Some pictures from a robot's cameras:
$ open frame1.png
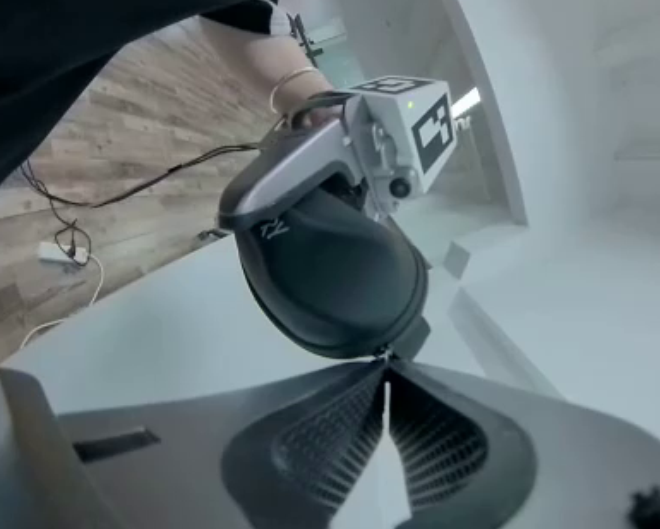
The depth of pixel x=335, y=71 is 5.86 m.
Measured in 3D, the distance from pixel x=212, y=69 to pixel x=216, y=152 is 0.95 m.
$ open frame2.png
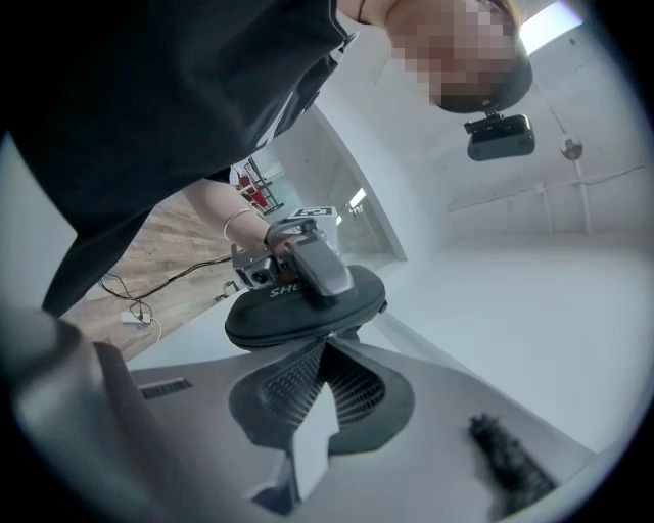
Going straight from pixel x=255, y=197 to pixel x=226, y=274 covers 3.98 m.
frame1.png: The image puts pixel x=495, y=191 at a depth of 3.05 m.
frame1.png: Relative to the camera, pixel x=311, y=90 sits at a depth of 0.24 m.
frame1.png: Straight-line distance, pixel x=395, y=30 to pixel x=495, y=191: 4.26 m.
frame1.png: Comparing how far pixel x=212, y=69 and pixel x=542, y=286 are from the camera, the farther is pixel x=212, y=69.
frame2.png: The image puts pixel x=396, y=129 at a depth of 1.62 m.
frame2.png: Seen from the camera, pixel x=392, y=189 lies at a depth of 1.66 m.
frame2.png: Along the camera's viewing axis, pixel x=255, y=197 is 4.68 m out.
